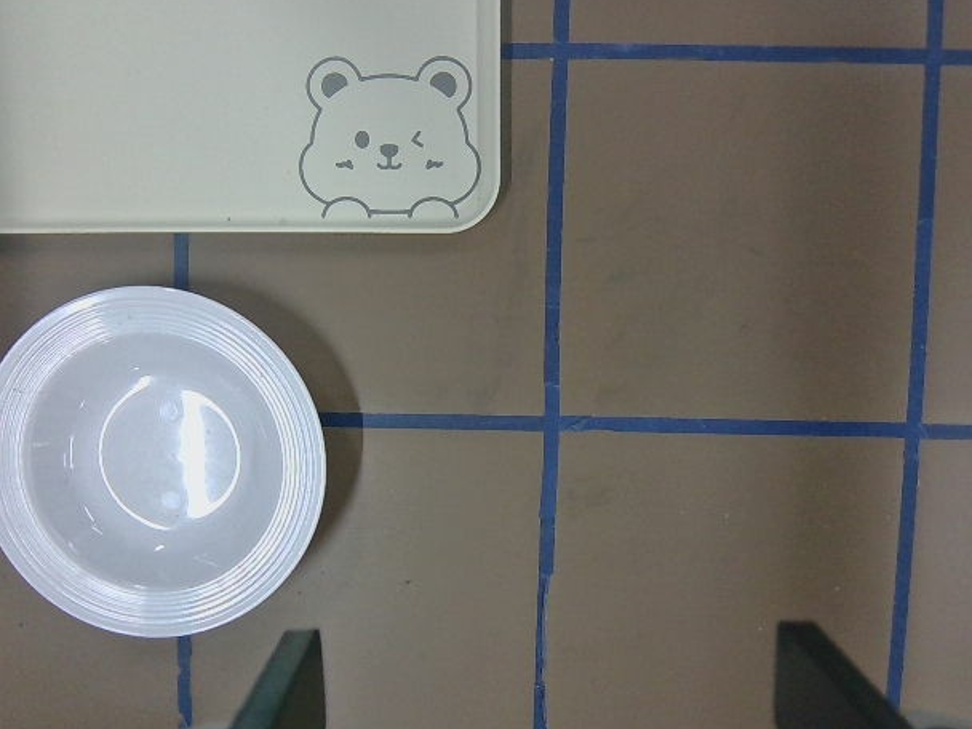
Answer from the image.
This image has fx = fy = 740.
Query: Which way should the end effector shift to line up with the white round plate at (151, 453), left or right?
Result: Left.
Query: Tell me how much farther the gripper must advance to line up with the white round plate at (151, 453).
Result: 12.9 in.
